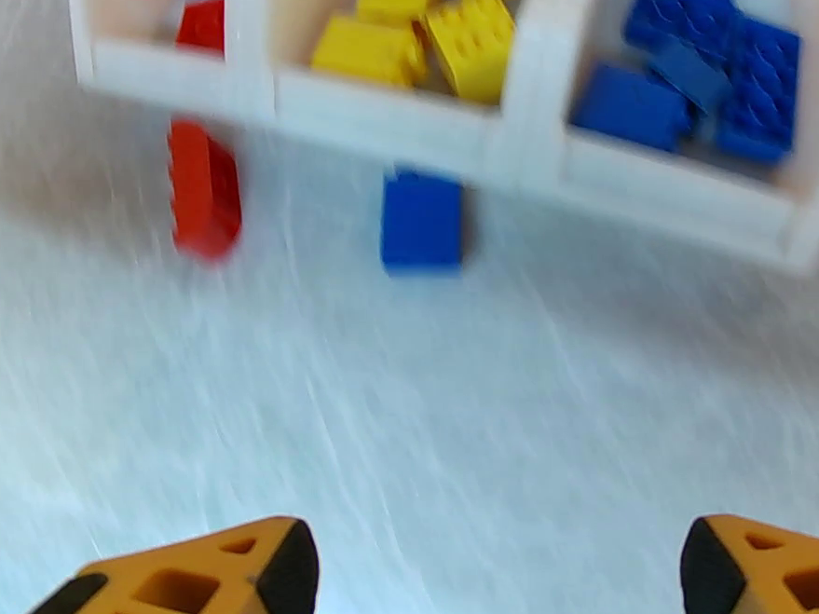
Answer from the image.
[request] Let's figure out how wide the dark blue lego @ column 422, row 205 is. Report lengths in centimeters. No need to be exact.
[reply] 3cm.
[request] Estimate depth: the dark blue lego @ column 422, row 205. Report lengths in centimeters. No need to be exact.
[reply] 25cm.
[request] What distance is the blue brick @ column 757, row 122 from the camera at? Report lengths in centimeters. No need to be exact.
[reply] 24cm.
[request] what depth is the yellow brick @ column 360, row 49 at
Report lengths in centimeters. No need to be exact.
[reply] 26cm.
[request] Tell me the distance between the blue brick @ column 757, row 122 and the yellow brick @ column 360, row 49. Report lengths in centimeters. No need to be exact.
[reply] 17cm.
